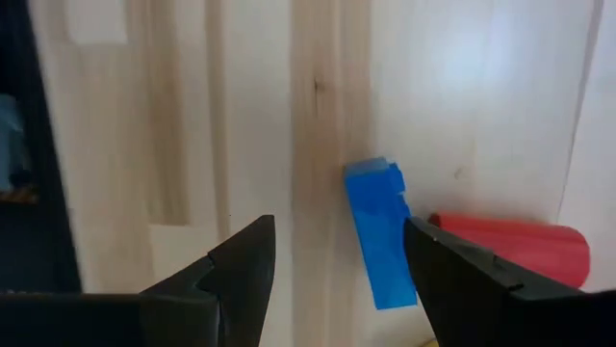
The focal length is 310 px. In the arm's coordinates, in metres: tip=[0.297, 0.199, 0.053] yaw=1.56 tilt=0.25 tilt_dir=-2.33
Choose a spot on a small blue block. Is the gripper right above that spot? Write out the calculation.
Small blue block: pixel (372, 176)
Where the gripper would land: (349, 204)
Gap right in the picture ≈ 0.010 m
Gap up in the picture ≈ 0.013 m
Picture right, in the arm's axes = (cos(yaw), sin(yaw)) = (cos(1.56), sin(1.56)) = (0.011, 1.000)
Picture up, in the arm's axes = (-sin(yaw), cos(yaw)) = (-1.000, 0.011)
Move = gap right × picture right + gap up × picture up = 0.010 × (0.011, 1.000) + 0.013 × (-1.000, 0.011) = (-0.013, 0.010) m
Goal = tip + move = (0.297, 0.199) + (-0.013, 0.010) = (0.284, 0.209) m
Length of the move = √((-0.013)² + 0.010²) = 0.016 m
Lined up (within 0.02 m)? 0.016 < 0.02, so yes
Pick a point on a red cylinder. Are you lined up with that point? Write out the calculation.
Red cylinder: pixel (546, 247)
Where the gripper would land: (349, 204)
Gap right in the picture ≈ 0.084 m
Gap up in the picture ≈ -0.016 m
Picture right, in the arm's axes = (cos(yaw), sin(yaw)) = (cos(1.56), sin(1.56)) = (0.011, 1.000)
Picture up, in the arm's axes = (-sin(yaw), cos(yaw)) = (-1.000, 0.011)
Move = gap right × picture right + gap up × picture up = 0.084 × (0.011, 1.000) + (-0.016) × (-1.000, 0.011) = (0.017, 0.084) m
Goal = tip + move = (0.297, 0.199) + (0.017, 0.084) = (0.314, 0.283) m
Length of the move = √(0.017² + 0.084²) = 0.086 m
Lined up (within 0.02 m)? 0.086 ≥ 0.02, so no
